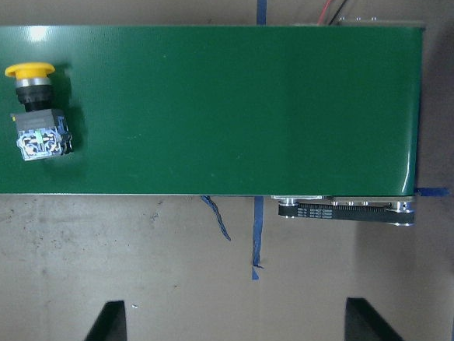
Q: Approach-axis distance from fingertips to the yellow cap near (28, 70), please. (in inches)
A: 6.3 inches.
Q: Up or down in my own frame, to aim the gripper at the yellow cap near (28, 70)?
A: Up.
